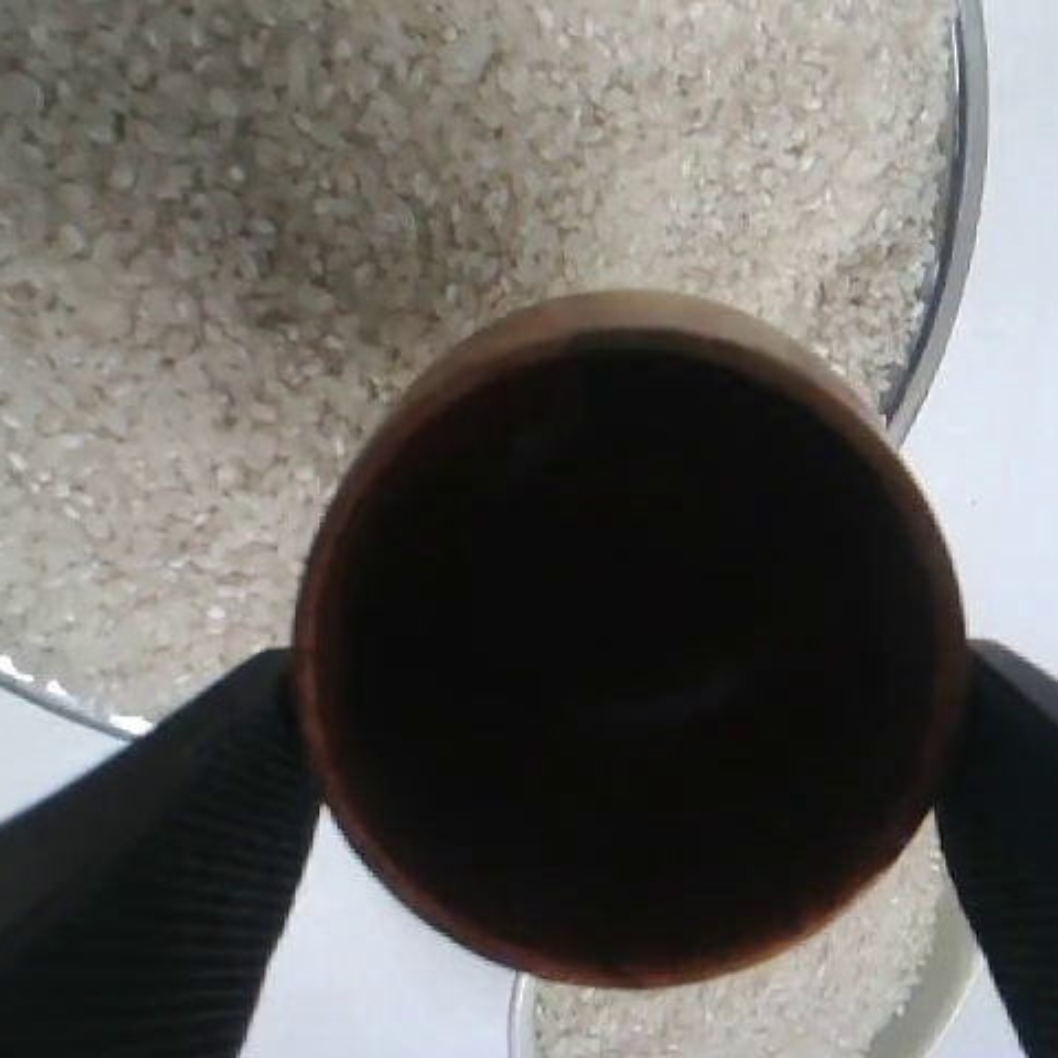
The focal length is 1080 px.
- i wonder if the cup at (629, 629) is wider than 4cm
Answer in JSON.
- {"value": true}
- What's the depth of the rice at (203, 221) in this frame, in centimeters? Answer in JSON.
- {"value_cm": 17.6}
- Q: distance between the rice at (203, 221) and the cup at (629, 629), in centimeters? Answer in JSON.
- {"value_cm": 9.5}
